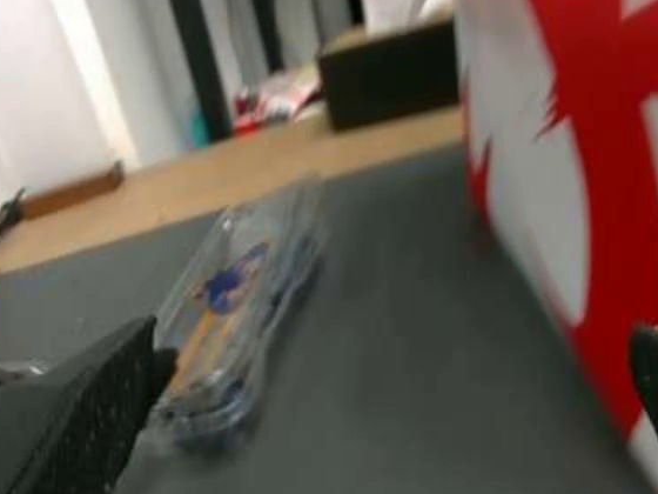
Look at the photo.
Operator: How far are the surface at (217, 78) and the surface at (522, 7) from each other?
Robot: 31.4 in
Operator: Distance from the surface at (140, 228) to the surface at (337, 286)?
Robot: 12.9 in
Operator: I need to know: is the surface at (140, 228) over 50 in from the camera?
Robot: No
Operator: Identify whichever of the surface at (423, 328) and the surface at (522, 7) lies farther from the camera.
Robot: The surface at (423, 328)
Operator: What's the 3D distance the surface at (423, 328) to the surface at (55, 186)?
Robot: 26.6 in
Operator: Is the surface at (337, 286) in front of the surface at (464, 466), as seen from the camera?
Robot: No
